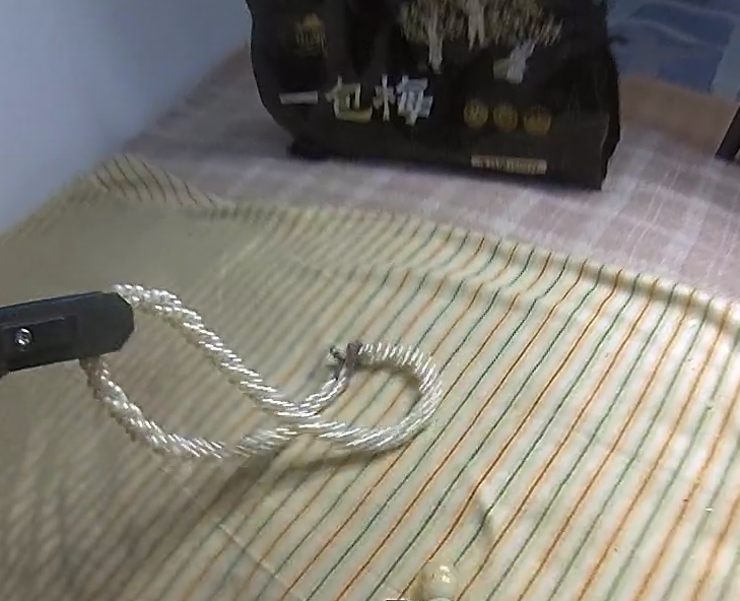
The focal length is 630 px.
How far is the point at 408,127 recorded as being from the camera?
15.73 inches

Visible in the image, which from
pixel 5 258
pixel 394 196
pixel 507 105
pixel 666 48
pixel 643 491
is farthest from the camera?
pixel 666 48

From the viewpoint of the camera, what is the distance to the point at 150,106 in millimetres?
583

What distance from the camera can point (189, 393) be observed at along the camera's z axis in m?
0.30

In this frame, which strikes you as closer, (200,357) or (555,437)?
(555,437)

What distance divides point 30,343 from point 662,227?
1.042ft

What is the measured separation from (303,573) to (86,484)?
12.7cm

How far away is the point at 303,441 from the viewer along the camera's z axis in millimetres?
266

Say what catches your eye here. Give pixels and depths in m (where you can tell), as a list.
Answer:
- black printed bag [435,66]: 0.367 m
- necklace [263,394]
- striped cloth [521,412]: 0.252 m

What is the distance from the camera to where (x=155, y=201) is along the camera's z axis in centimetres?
45.1

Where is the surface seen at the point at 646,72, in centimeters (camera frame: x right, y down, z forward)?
(24.3, -22.4, 51.4)

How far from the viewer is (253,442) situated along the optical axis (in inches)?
10.66

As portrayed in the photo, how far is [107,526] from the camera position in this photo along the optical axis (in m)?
0.25

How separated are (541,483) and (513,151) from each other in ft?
0.72

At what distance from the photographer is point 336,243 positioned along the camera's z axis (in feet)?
1.19

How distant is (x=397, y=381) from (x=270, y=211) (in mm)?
164

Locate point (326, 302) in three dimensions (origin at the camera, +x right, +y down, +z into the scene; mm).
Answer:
(-23, 1, 326)

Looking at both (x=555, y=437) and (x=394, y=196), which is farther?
(x=394, y=196)
